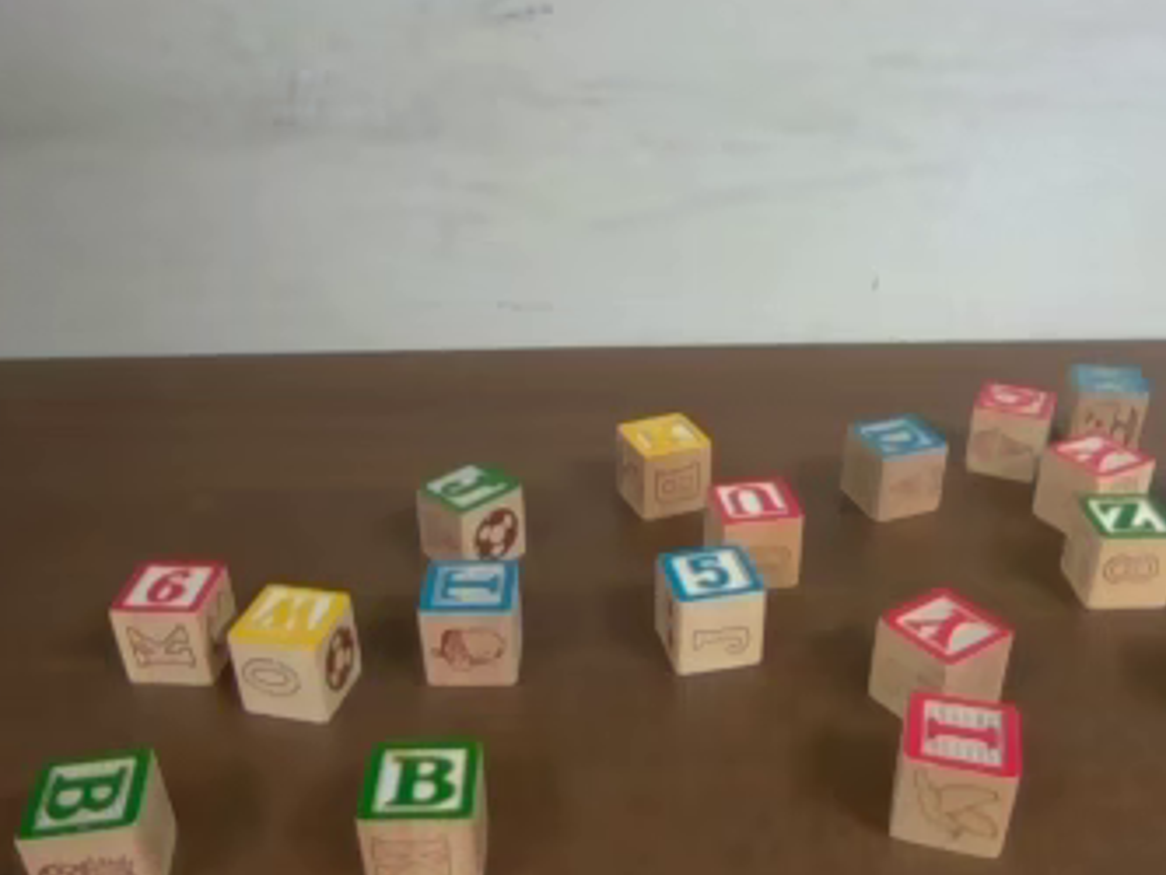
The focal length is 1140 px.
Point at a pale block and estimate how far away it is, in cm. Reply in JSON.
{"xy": [176, 600], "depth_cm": 37.1}
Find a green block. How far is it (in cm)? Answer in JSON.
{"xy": [418, 789], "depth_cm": 29.8}
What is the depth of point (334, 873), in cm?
31.3
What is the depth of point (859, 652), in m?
0.391
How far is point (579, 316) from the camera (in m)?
0.612
